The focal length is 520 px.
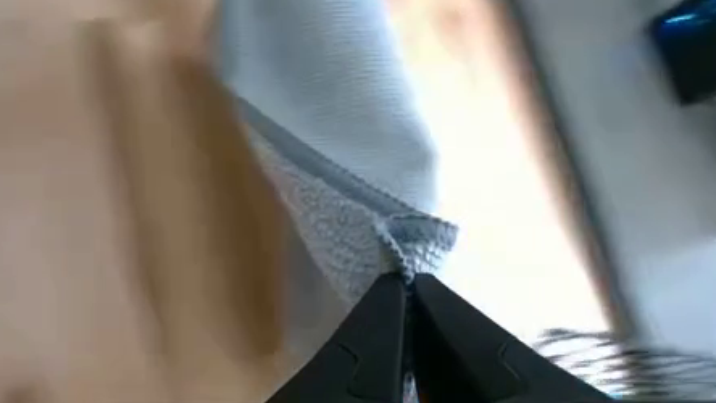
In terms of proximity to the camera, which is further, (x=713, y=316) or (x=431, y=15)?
(x=713, y=316)

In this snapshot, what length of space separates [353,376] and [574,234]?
1.680 ft

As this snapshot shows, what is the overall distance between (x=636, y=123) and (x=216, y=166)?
2.52 m

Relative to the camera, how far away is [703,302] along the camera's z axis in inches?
89.05

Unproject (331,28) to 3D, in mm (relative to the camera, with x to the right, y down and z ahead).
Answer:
(-8, -53, 161)

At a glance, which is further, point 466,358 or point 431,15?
point 431,15

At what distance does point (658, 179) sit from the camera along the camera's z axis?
237.9 centimetres

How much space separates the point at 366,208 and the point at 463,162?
0.36 metres

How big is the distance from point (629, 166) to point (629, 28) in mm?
864

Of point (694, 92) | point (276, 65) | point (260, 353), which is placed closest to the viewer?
point (276, 65)

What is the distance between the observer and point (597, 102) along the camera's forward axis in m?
2.30

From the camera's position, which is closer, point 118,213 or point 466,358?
point 466,358

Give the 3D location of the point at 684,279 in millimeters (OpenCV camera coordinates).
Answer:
(1409, 338, 2239)

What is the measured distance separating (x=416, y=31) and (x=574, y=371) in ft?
1.13

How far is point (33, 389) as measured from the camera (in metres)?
0.26

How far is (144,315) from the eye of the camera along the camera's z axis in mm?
297

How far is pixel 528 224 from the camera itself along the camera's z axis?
495 mm

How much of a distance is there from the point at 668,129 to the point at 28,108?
286.5cm

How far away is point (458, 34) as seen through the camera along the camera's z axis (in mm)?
529

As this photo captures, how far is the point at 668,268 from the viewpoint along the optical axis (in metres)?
2.21

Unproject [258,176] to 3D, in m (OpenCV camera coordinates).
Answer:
(-0.069, -0.017, 0.363)

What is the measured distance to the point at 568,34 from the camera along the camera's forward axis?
234.0 centimetres

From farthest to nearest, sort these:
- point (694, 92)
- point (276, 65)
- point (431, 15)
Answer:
point (694, 92), point (431, 15), point (276, 65)
